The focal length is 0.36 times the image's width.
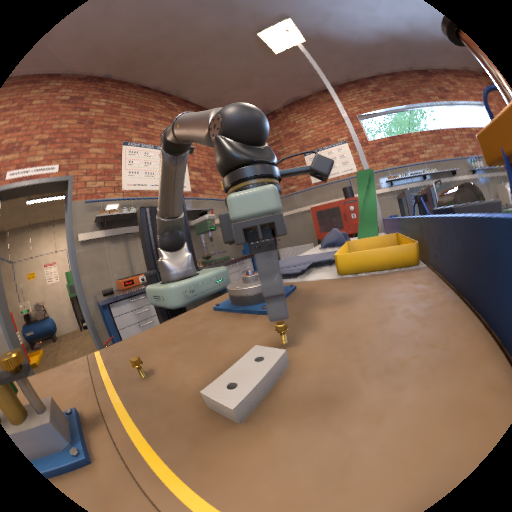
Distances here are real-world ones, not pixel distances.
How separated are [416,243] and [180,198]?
0.70 meters

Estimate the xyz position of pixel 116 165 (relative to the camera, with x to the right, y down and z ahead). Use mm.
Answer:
(-1658, -1075, 1561)

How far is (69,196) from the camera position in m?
1.11

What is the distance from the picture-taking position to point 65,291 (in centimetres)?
259.2

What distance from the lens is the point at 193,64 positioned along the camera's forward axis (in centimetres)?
163.4

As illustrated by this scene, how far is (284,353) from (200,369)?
0.358 feet

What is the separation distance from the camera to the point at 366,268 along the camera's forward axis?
418 mm

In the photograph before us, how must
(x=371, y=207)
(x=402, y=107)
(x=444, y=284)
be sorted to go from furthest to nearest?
1. (x=402, y=107)
2. (x=371, y=207)
3. (x=444, y=284)

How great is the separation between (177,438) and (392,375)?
0.625 ft

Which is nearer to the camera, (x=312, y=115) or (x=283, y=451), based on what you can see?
(x=283, y=451)

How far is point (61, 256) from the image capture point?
102.36 inches

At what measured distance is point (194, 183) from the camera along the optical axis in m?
2.56

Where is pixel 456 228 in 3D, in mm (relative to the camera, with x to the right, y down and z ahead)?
(300, -41, 155)

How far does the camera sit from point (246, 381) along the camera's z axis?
13.5 centimetres

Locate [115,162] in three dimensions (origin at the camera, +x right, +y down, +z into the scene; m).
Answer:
(-1.675, -1.115, 1.546)

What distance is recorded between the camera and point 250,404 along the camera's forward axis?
118 mm

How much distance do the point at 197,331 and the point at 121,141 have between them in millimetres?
2590

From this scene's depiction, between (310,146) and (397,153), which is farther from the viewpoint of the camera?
(310,146)

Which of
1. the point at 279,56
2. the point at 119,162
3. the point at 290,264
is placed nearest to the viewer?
the point at 290,264

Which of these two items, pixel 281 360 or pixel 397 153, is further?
pixel 397 153

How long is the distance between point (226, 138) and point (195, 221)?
227.3cm

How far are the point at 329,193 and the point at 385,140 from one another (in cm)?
162.3

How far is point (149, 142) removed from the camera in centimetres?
192.2
